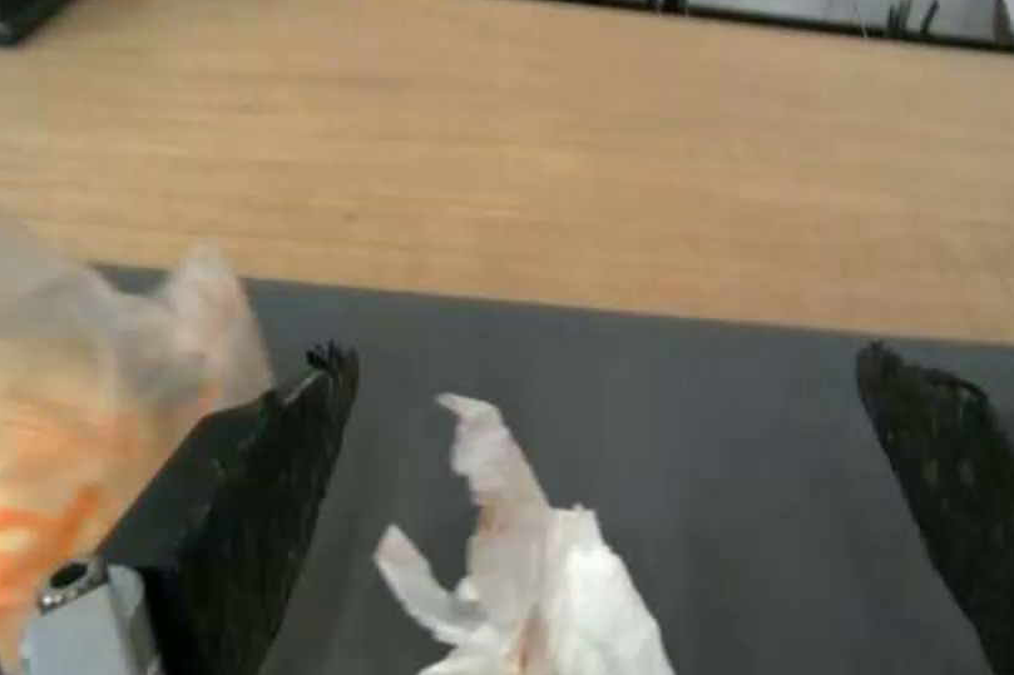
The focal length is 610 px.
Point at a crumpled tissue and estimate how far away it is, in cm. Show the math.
Position in the image: (539, 633)
Opposite edges: (409, 615), (623, 561)
Size in pixels = sqrt((623 - 409)**2 + (615 - 561)**2) = 221 px
Real size ~ 5.1 cm
Distance from the camera = focal length * real size / size in pixels = 610 * 5.1 / 221 = 14.1 cm
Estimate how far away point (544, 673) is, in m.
0.130
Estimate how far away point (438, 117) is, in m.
0.314
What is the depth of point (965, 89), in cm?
42.0
